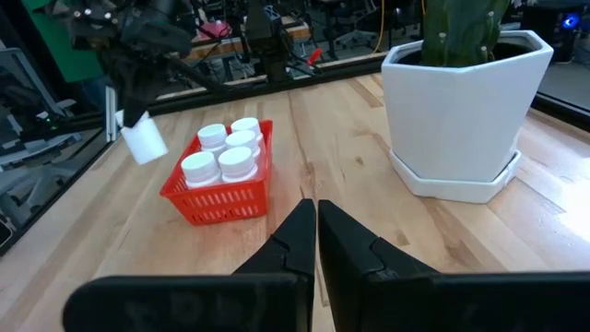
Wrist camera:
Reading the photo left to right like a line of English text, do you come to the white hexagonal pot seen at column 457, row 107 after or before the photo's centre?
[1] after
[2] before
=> 1
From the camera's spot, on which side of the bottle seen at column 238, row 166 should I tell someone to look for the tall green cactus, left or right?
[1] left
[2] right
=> 2
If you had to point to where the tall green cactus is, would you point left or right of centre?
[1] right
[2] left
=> 1
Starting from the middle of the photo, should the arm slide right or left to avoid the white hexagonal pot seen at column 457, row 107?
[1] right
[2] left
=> 2
